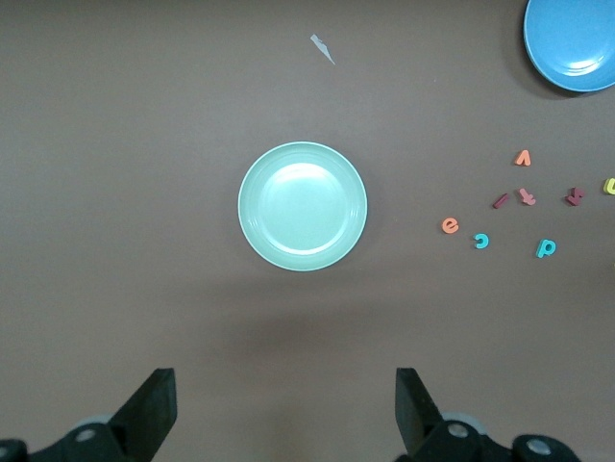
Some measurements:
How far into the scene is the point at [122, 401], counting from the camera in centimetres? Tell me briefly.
Somewhere near 62.6 centimeters.

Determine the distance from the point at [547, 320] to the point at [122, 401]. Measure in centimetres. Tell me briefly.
73.7 centimeters or so.

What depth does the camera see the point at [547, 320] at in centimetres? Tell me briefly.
Close to 63.2 centimeters.

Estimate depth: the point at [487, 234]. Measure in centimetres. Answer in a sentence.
It's roughly 61.1 centimeters from the lens.

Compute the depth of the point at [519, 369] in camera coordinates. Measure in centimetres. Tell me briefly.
64.1 centimeters or so.

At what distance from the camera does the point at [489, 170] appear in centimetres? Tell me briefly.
Looks like 59.8 centimeters.

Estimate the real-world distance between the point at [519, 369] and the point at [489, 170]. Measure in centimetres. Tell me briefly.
Roughly 34.7 centimeters.

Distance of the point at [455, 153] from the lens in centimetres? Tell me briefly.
Around 59.3 centimeters.

